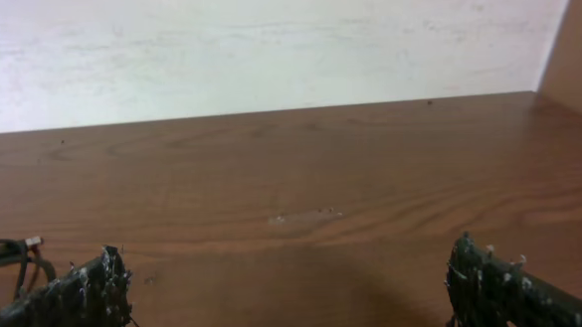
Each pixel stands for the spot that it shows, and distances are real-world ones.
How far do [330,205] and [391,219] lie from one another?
6.8 cm

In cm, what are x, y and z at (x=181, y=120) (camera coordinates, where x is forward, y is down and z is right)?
(59.8, -8.0, -20.5)

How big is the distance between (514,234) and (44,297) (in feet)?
1.25

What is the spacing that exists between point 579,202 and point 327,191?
0.28 meters

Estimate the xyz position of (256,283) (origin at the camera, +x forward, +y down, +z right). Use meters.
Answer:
(0.287, 0.107, -0.031)

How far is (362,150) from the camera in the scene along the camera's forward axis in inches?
18.82

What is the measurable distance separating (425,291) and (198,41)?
0.49 meters

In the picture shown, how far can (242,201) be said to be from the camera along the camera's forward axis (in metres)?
0.39

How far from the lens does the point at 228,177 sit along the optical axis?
43.3cm

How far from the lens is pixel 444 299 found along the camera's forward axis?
268 millimetres

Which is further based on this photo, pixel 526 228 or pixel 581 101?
pixel 581 101

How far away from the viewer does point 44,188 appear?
0.43 metres

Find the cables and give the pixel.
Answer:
[5, 257]

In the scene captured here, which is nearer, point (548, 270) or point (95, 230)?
point (548, 270)

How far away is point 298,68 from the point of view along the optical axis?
583 mm

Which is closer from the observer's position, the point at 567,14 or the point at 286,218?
the point at 286,218

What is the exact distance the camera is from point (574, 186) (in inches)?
15.26

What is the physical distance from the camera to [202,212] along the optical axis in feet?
1.23
